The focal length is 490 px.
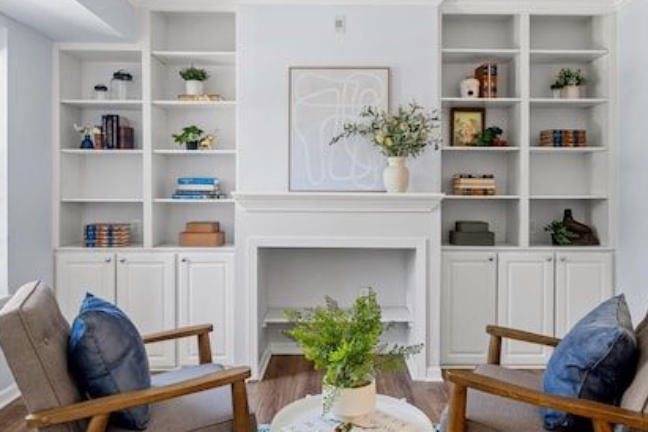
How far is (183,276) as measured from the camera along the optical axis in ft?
11.5

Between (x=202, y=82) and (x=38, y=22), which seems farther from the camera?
(x=202, y=82)

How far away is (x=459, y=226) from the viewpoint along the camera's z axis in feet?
11.8

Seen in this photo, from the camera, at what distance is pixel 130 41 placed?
3.55m

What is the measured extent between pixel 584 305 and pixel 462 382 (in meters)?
2.23

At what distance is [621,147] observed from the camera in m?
3.45

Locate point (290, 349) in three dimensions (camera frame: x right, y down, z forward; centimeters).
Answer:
(-25, 104, 389)

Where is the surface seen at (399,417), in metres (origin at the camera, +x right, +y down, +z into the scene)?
(0.28, 0.73, 1.82)

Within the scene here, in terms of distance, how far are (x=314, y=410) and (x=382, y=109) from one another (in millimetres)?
2187

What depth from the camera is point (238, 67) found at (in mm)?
3450

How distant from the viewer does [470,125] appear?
3722 mm

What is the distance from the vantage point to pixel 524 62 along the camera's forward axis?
351 cm

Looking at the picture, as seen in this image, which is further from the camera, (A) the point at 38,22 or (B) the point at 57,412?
(A) the point at 38,22

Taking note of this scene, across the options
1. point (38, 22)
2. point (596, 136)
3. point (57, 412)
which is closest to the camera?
point (57, 412)

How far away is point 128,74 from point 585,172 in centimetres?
358

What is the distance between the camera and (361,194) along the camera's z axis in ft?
10.6

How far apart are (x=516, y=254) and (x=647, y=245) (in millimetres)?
806

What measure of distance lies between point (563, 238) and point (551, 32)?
1.62 meters

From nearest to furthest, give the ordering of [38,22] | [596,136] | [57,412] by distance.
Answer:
1. [57,412]
2. [38,22]
3. [596,136]

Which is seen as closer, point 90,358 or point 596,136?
point 90,358

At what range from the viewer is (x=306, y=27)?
3.43m

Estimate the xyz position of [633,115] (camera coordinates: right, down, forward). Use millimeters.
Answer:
(2119, -688, 3314)

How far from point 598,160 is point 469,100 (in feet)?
3.65
